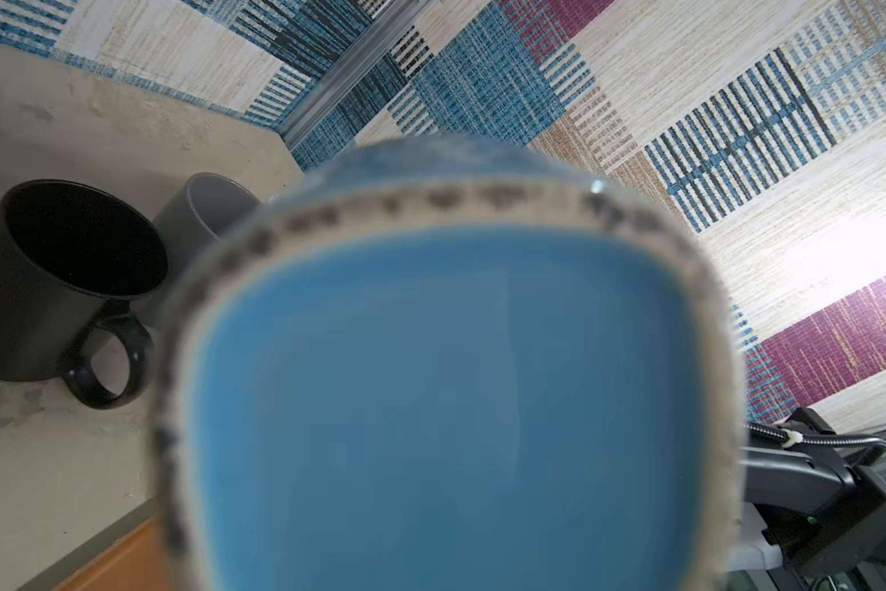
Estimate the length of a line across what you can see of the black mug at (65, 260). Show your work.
Real size: about 12.2 cm
Endpoints: (31, 380), (87, 186)
Size in pixels = sqrt((87 - 31)^2 + (380 - 186)^2) = 202 px
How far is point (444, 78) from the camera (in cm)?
67.5
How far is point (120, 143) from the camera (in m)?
0.403
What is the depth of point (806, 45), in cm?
55.0
